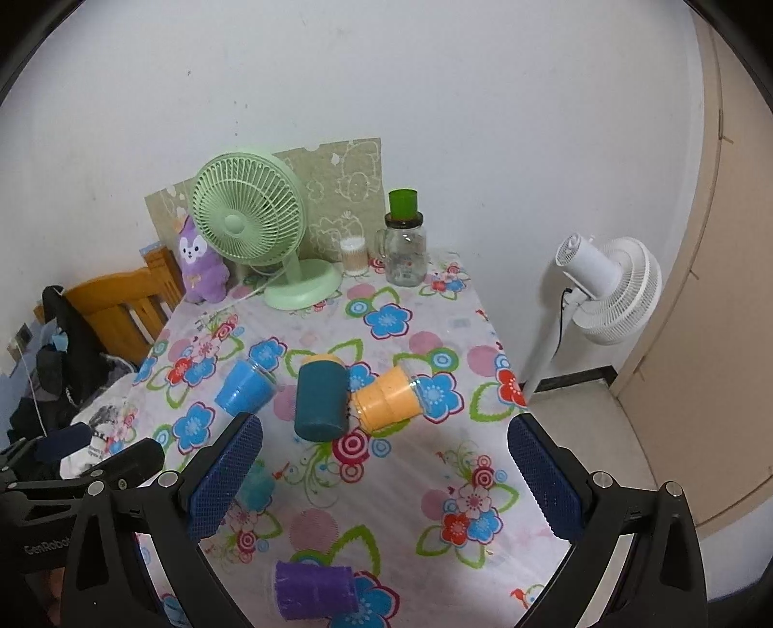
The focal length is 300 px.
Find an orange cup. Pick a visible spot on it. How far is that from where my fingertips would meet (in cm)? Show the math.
Where the fingertips would meet: at (386, 412), depth ≈ 12.9 cm
Orange cup: at (385, 402), depth ≈ 33.6 cm
Ahead = object depth - fingertip depth = 33.6 - 12.9 = 20.7 cm
Right of the fingertips ≈ 0.0 cm
Down from the fingertips ≈ 4.6 cm
Distance = √(ahead² + right² + down²) = √(20.7² + 0.0² + 4.6²) = 21.2 cm
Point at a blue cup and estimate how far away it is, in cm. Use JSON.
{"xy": [248, 389], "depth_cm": 36.8}
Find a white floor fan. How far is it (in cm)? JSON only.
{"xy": [613, 297], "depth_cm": 53.2}
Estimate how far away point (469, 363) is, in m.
0.44
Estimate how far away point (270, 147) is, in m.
0.50
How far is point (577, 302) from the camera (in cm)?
62.0
